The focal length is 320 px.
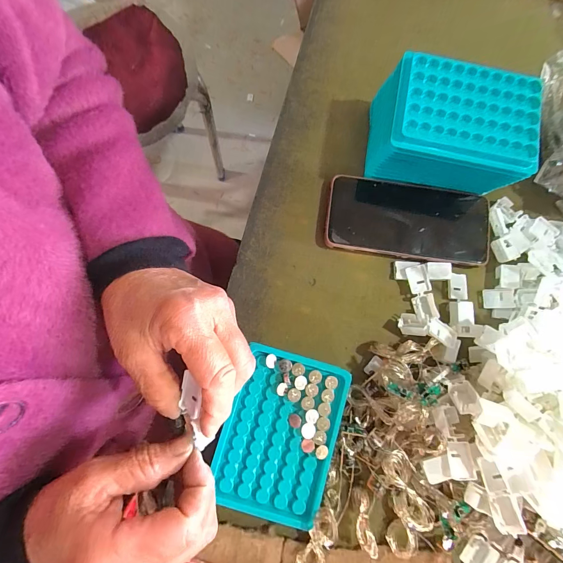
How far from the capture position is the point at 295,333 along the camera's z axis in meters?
0.316

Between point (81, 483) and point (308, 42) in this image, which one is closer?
point (81, 483)

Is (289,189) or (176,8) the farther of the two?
(176,8)

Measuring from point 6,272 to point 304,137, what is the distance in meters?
0.293

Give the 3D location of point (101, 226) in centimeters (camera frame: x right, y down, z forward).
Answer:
(-12.5, -3.8, 22.2)

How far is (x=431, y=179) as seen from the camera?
31.9 centimetres

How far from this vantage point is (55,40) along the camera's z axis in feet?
0.741

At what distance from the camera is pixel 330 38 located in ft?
1.232

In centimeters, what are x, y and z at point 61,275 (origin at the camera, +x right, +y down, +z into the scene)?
(-13.2, -0.4, 19.1)

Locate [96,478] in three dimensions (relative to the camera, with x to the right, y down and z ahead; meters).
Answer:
(-0.112, 0.120, 0.194)

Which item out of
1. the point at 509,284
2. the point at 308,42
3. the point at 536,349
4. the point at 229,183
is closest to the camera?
the point at 536,349

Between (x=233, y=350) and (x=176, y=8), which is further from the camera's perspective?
(x=176, y=8)

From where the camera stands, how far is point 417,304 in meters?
0.319

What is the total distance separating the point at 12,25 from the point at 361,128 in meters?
0.292

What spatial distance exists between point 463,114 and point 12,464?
425 millimetres

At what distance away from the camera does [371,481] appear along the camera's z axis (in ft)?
0.898

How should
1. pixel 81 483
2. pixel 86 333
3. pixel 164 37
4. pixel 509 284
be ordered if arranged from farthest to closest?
pixel 164 37 → pixel 509 284 → pixel 86 333 → pixel 81 483

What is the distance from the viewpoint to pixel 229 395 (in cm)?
19.6

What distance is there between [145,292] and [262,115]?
42.82 inches

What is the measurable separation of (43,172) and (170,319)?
13.5 cm

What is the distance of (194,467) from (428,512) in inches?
7.53

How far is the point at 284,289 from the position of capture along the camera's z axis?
0.322 meters

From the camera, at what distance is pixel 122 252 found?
217 millimetres
